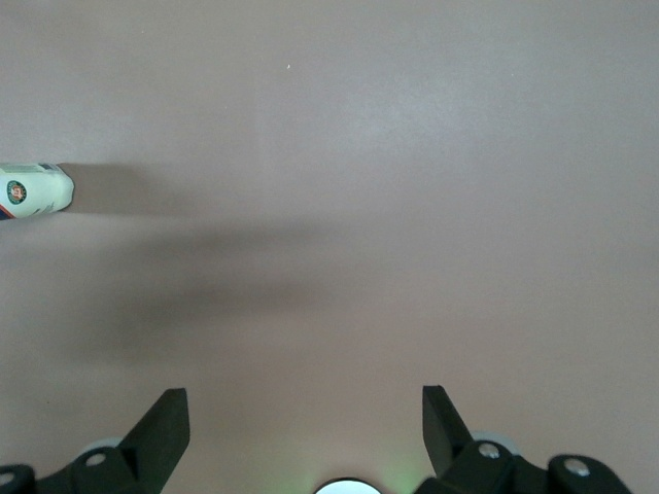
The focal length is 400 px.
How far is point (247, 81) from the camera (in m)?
0.567
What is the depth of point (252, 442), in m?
0.687
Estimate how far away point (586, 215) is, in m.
0.593
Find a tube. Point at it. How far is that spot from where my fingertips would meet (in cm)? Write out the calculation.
Where the fingertips would meet: pixel (305, 393), depth: about 16.4 cm
Tube: pixel (33, 189), depth: about 51.5 cm
Forward = object depth - fingertip depth = 51.5 - 16.4 = 35.1 cm
Right of the fingertips: about -37.9 cm
Down from the fingertips: about -13.7 cm
Distance = sqrt(forward^2 + right^2 + down^2) = sqrt(35.1^2 + (-37.9)^2 + (-13.7)^2) = 53.4 cm
